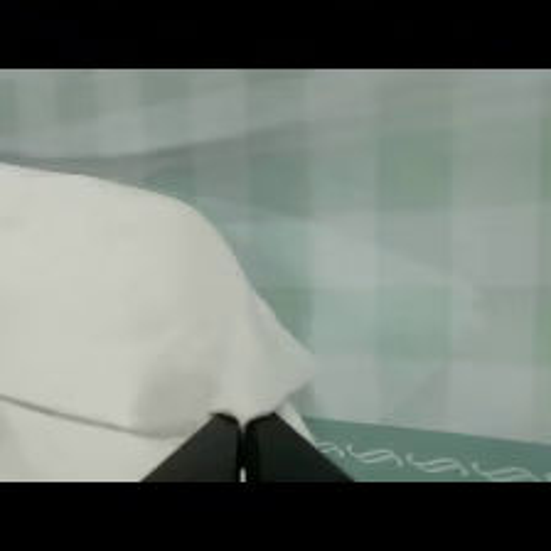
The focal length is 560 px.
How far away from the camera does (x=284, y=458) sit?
0.474 feet

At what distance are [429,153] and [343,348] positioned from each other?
0.117 meters

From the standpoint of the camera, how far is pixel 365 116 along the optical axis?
0.309m

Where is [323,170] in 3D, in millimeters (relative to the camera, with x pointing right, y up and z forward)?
(49, 78, 325)

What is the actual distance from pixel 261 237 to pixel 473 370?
0.143m

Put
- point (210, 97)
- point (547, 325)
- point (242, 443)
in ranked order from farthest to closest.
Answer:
point (210, 97)
point (547, 325)
point (242, 443)

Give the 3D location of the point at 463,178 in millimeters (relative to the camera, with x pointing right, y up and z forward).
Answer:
(115, 66, 290)

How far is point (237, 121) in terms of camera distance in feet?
1.135

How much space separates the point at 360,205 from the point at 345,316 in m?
0.064

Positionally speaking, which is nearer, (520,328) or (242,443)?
(242,443)

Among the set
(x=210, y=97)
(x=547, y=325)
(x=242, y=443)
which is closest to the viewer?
(x=242, y=443)

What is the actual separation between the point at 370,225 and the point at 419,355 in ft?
0.254

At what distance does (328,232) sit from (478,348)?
10.3cm

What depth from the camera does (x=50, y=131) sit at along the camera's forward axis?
1.380 feet

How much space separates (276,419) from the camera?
0.573ft

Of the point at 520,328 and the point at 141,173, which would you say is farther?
the point at 141,173

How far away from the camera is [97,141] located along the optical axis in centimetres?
40.1

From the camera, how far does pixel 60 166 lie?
421 mm

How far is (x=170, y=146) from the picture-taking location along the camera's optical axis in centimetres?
37.2

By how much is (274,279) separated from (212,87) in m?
0.125

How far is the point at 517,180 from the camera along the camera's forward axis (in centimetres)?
27.7

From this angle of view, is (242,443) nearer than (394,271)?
Yes

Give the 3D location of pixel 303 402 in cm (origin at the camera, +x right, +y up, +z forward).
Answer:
(4.0, -5.9, 35.0)
